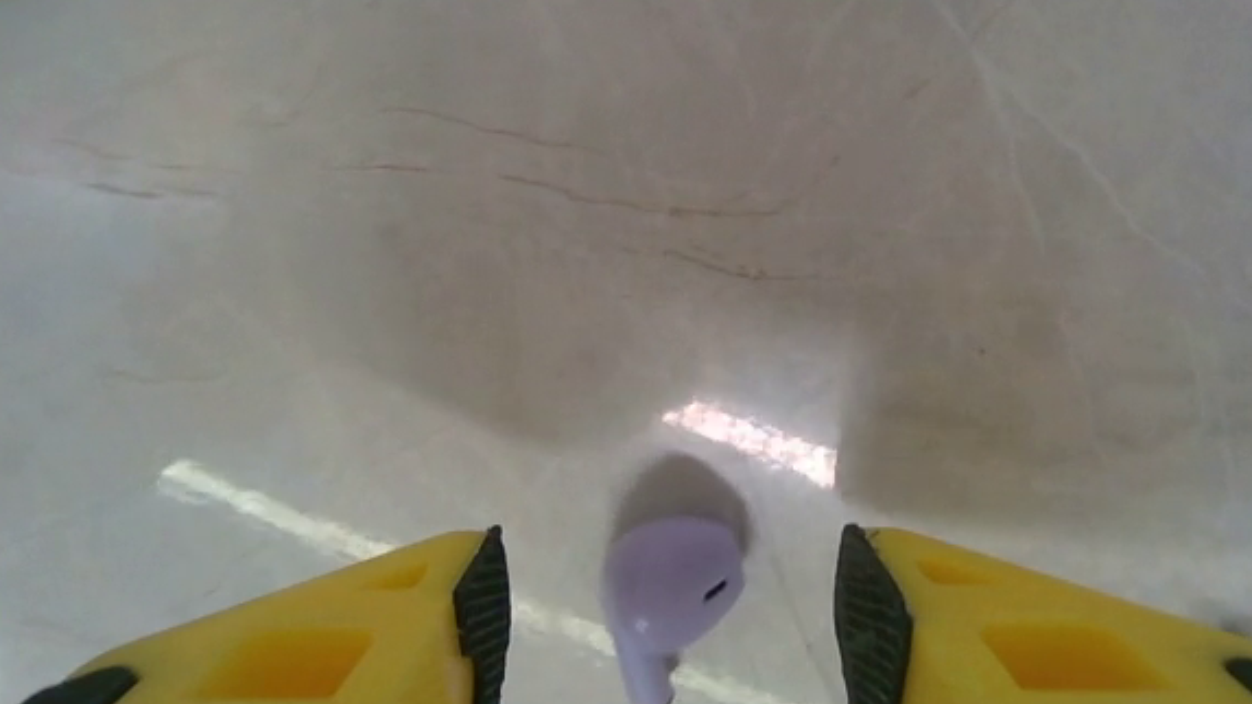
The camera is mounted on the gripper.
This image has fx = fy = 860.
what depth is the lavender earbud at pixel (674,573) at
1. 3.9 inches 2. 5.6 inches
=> 1
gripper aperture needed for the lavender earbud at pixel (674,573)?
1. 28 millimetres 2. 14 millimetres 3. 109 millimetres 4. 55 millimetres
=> 2
